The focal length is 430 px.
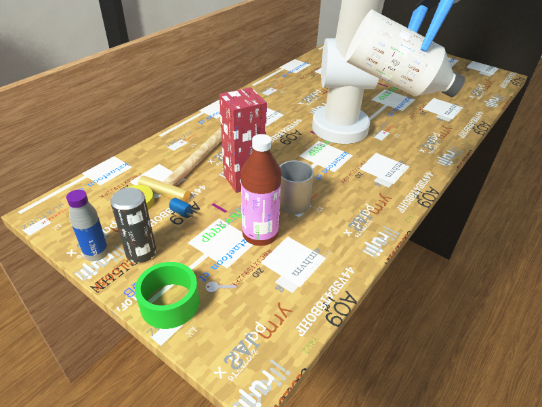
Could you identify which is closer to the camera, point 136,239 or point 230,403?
point 230,403

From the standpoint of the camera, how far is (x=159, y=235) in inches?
31.93

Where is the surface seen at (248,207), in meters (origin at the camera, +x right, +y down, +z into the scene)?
(-0.038, 0.006, 0.744)

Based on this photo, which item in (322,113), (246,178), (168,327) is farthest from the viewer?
(322,113)

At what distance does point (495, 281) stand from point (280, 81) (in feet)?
4.258

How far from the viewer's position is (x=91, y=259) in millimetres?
756

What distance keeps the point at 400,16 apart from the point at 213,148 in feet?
3.110

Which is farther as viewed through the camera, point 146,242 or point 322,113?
point 322,113

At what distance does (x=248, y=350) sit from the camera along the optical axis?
2.103 ft

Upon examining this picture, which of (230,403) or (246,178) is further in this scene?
(246,178)

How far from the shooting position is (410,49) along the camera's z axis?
53.6cm

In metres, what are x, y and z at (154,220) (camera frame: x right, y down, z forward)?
(-0.225, 0.033, 0.840)

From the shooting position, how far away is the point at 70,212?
0.696 metres

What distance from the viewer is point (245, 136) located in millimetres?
828

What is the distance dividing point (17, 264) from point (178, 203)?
1.841 ft

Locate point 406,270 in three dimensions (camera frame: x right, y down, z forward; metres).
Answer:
(0.593, 0.294, 1.896)

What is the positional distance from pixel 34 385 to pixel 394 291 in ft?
4.543

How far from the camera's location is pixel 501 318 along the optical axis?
1.726 m

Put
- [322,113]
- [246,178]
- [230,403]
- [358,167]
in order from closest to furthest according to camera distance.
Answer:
[230,403], [246,178], [358,167], [322,113]

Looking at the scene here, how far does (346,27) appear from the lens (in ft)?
2.905

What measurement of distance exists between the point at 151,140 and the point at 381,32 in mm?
672

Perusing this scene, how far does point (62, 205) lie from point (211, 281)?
366 millimetres

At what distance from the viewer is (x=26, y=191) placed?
3.416 ft
